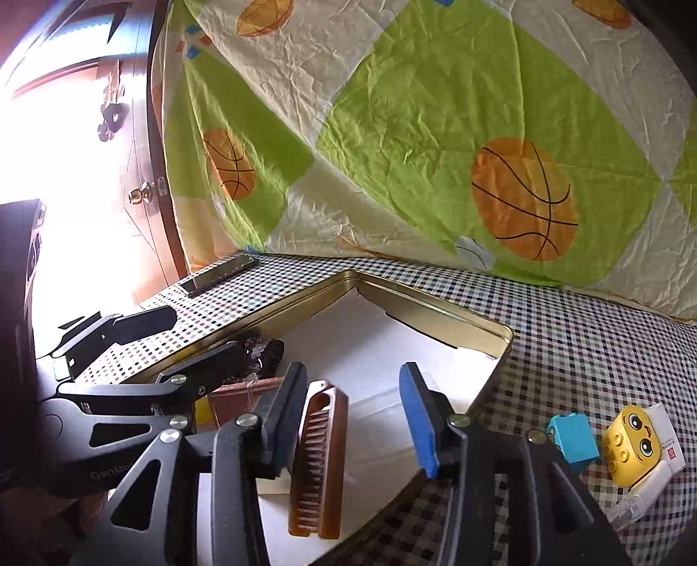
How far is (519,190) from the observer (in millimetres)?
268

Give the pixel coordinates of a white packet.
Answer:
(662, 436)

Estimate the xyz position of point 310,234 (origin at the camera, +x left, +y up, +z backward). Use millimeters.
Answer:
(73, 117, -463)

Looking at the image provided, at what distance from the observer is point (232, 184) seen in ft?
1.500

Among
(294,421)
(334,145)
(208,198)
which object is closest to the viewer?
(294,421)

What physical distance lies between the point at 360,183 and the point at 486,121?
8.18 inches

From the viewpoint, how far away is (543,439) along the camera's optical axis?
0.194 ft

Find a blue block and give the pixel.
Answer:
(573,440)

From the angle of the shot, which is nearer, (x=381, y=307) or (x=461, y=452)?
(x=461, y=452)

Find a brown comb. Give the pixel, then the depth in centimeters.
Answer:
(320, 457), 9.3 centimeters

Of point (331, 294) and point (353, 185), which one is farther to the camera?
point (353, 185)

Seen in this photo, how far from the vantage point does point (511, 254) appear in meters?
0.319

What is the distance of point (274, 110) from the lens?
1.187ft

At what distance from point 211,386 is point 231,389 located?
5.5 centimetres

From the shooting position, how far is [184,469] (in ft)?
0.177

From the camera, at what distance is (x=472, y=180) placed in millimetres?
293

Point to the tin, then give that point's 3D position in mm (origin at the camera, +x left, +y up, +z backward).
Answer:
(436,318), at (-81, -18, -248)

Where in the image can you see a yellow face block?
(632, 444)

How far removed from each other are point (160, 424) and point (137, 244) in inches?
39.72

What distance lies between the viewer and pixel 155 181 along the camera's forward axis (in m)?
0.526

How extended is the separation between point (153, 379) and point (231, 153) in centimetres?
43.7

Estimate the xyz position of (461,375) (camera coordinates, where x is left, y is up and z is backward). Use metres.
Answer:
(-0.093, -0.065, -0.209)
